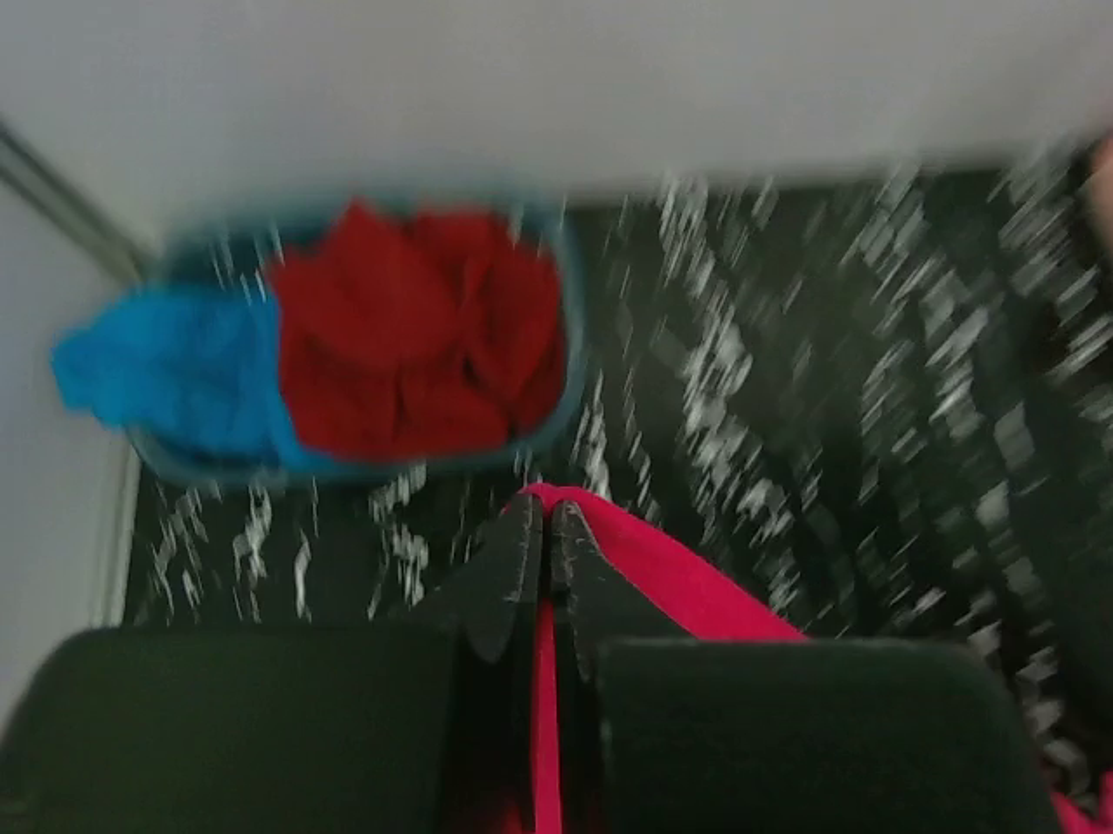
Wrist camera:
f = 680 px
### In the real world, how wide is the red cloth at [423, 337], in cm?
22.8 cm

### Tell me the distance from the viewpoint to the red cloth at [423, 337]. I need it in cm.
52.5 cm

